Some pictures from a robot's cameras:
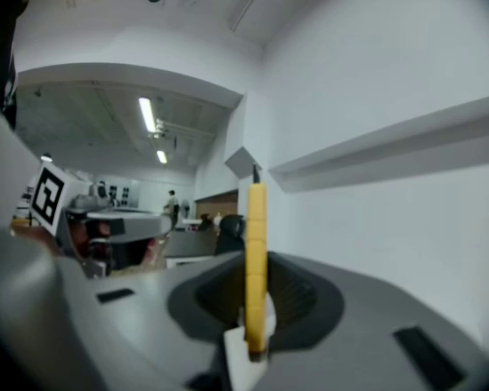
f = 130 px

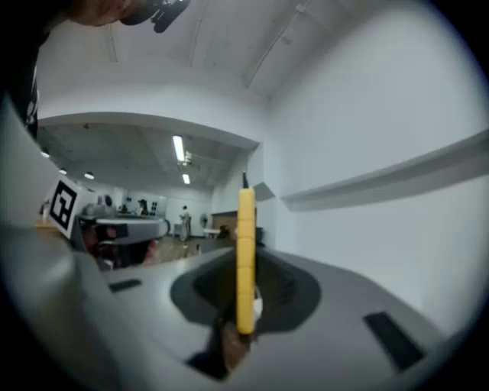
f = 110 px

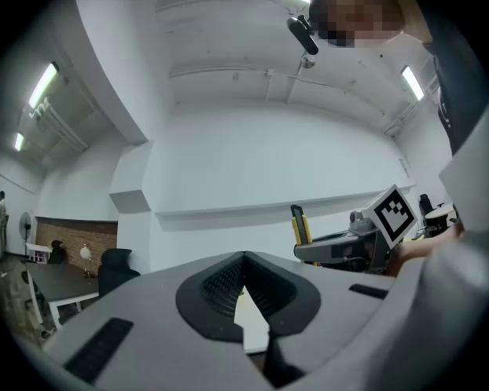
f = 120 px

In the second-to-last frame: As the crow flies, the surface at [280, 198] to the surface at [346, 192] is two feet.
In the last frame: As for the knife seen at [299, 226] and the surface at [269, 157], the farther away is the surface at [269, 157].
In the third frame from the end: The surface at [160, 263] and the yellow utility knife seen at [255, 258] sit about twelve feet from each other.
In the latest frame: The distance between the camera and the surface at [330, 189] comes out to three feet.
